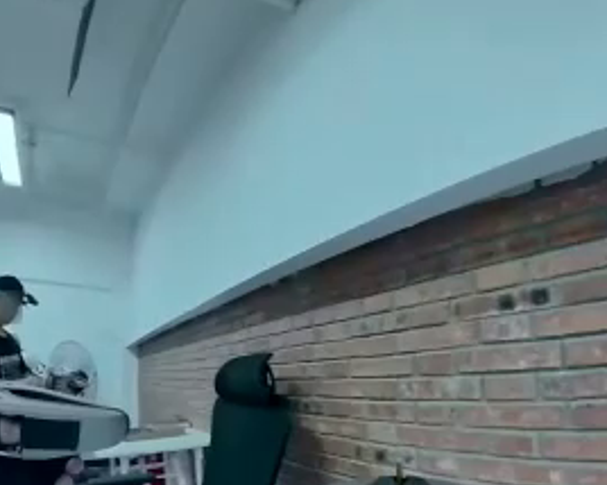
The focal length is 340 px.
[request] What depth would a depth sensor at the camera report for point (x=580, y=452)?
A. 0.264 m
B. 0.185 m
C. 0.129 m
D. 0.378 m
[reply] D.
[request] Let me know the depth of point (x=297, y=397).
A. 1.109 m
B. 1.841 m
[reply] A.
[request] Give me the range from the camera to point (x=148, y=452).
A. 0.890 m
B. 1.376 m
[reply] B.
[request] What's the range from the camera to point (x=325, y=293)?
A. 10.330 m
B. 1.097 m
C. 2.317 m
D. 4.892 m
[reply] B.
